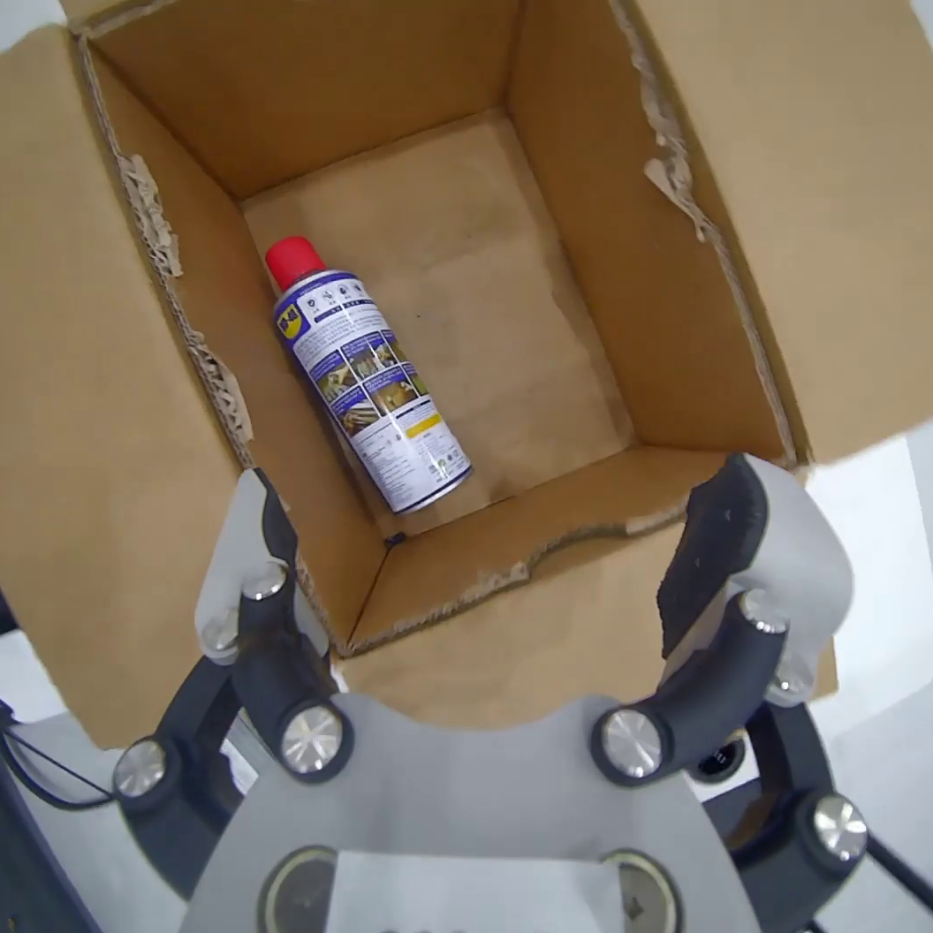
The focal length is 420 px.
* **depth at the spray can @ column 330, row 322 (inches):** 10
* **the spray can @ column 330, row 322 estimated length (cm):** 19
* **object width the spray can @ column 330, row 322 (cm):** 6
